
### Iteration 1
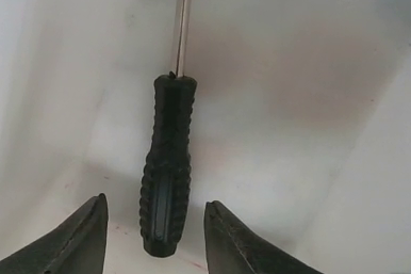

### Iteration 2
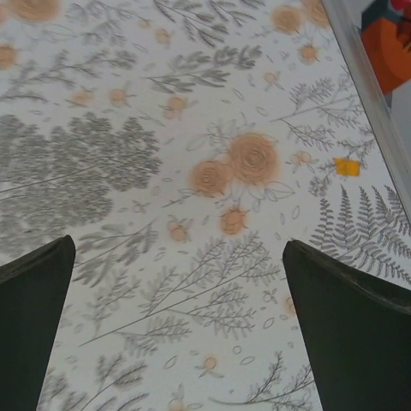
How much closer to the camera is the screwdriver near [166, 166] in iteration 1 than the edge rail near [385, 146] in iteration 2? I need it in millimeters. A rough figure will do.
151 millimeters.
